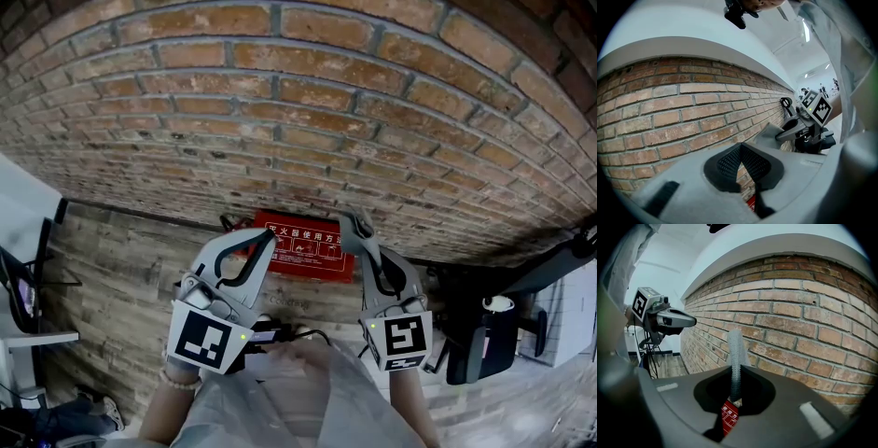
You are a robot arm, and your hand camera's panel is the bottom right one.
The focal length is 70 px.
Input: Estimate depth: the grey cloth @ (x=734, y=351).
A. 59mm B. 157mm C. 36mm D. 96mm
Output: D
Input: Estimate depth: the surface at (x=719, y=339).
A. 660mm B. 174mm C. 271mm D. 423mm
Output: D
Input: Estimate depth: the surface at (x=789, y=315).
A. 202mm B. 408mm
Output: A
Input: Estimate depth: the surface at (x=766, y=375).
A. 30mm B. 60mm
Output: B
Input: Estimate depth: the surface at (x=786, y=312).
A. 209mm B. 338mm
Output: A
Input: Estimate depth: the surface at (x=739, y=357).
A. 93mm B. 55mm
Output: A
